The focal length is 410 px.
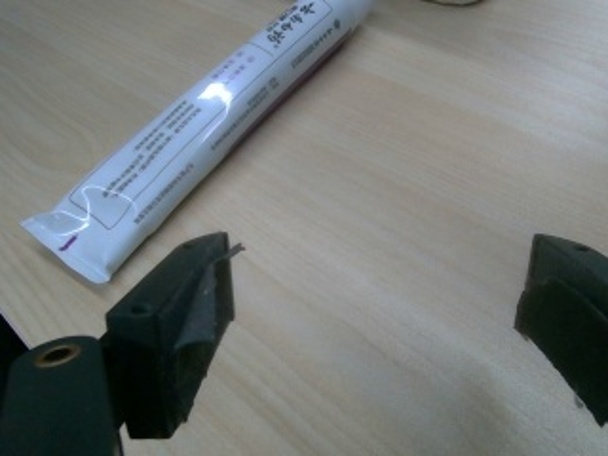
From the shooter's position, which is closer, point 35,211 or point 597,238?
point 597,238

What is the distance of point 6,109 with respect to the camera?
0.805 feet

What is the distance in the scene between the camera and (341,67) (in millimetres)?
219

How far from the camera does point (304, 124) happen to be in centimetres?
19.9

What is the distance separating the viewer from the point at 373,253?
0.506 ft

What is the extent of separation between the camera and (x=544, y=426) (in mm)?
113

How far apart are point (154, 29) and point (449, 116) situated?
19.8 centimetres

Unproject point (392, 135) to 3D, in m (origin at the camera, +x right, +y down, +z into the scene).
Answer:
(0.041, -0.042, 0.186)

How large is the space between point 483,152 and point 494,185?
1.8 cm

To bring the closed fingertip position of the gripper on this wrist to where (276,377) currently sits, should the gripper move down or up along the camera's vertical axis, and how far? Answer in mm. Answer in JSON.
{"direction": "down", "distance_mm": 42}

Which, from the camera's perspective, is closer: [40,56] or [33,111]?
[33,111]

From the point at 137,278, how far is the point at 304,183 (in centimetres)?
7.7

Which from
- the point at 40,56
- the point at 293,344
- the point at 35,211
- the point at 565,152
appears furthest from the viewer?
the point at 40,56

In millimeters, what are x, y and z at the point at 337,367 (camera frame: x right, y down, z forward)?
(11, 45, 134)

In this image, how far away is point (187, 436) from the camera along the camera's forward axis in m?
0.130

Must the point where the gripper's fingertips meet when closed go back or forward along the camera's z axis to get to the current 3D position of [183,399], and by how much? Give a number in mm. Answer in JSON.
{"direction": "back", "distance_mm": 39}

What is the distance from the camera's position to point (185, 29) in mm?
265

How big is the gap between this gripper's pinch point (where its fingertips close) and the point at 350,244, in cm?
4.7

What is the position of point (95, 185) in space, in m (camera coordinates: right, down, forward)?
(-0.083, -0.017, 0.173)

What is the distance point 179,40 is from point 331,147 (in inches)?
5.44

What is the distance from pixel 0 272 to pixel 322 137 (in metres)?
0.146

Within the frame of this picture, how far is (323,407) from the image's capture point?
128 mm

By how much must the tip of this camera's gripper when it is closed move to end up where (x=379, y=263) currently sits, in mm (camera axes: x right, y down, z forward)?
(9, 7, 40)

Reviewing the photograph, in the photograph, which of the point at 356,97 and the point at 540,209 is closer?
the point at 540,209

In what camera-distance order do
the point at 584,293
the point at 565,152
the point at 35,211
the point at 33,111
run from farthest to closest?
the point at 33,111 → the point at 35,211 → the point at 565,152 → the point at 584,293

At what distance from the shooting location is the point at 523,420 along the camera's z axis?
0.115 metres
